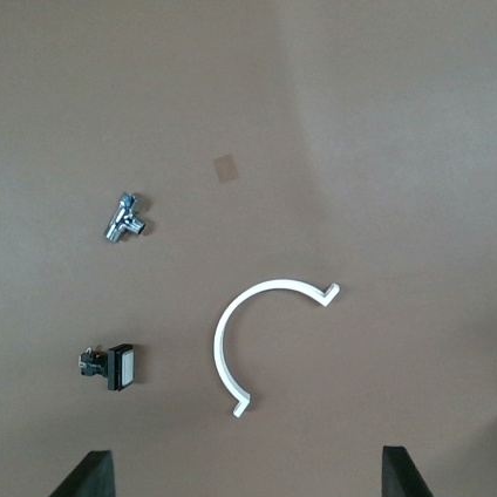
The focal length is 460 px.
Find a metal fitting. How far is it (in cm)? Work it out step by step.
Pixel: (123, 222)
Edges: (114, 214), (143, 227)
Apparent span = sqrt((143 - 114)**2 + (227 - 214)**2) = 32 px
Real span ~ 3.6 cm
Distance = focal length * real span / apparent span = 460 * 3.6 / 32 = 51.8 cm
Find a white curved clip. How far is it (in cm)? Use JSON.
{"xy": [324, 298], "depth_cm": 53.5}
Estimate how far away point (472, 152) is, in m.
0.532
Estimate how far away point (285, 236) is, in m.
0.544
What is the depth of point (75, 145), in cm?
53.3
